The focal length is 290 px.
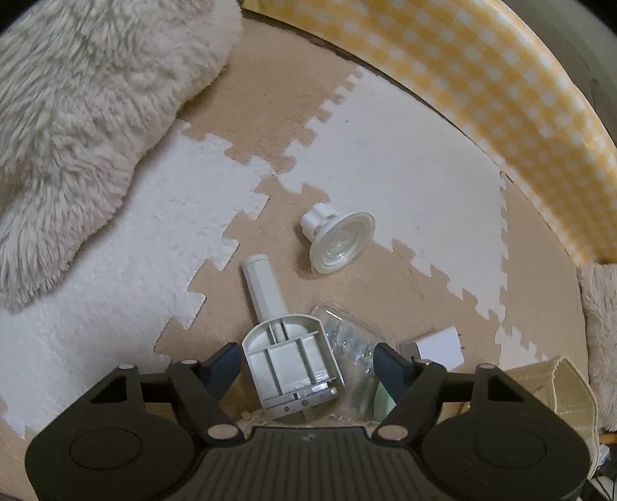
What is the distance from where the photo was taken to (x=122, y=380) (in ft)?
0.26

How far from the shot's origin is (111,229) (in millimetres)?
170

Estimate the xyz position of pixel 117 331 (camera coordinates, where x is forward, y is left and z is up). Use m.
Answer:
(0.155, 0.123, -0.033)

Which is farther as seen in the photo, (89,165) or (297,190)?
(297,190)

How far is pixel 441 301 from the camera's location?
248mm

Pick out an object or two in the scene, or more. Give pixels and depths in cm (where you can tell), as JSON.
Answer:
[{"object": "fluffy cream cushion", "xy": [77, 115]}, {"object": "yellow checked bolster", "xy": [501, 84], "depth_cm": 25.6}, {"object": "long tube", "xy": [285, 343], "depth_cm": 15.2}, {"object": "white funnel-shaped cap", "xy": [339, 241], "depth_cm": 19.6}, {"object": "beige pouch", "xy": [555, 389]}, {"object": "white card", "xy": [443, 345], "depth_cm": 20.6}]

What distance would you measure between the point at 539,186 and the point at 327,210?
1.446 feet

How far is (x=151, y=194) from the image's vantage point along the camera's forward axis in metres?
0.19

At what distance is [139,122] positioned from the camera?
134 millimetres

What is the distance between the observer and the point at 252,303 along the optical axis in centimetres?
19.2

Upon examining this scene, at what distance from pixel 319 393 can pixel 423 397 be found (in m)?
0.08

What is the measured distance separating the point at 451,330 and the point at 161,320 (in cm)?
21.7

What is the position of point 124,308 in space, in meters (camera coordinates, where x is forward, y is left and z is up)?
(0.160, 0.120, -0.018)

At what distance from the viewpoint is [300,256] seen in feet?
0.70

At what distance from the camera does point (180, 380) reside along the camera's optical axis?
0.09 m

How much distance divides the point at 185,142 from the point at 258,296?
0.15 meters

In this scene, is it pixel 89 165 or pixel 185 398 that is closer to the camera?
pixel 185 398

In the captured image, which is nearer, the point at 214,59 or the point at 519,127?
the point at 214,59
